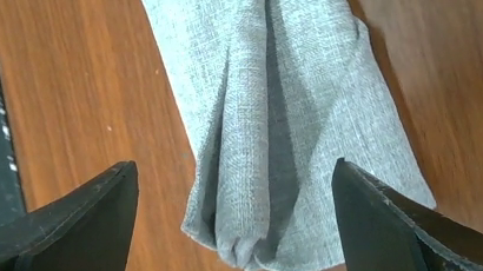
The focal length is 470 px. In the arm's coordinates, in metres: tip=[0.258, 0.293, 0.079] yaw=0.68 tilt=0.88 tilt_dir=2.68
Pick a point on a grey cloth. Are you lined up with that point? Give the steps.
Grey cloth: pixel (282, 96)
Going straight down, the gripper lands at: (271, 155)
Error right in the image ≈ -0.006 m (measured in the arm's xy plane; from this camera angle, the point appears right of the landing spot)
Error up in the image ≈ 0.021 m
Image right, in the arm's axes = (cos(yaw), sin(yaw)) = (cos(0.68), sin(0.68)) = (0.778, 0.629)
Image up, in the arm's axes = (-sin(yaw), cos(yaw)) = (-0.629, 0.778)
Move = error right × image right + error up × image up = -0.006 × (0.778, 0.629) + 0.021 × (-0.629, 0.778) = (-0.018, 0.013) m
Goal = tip + move = (0.258, 0.293) + (-0.018, 0.013) = (0.240, 0.306) m
Length of the move = √((-0.018)² + 0.013²) = 0.022 m
Lined up (within 0.02 m)? 0.022 ≥ 0.02, so no
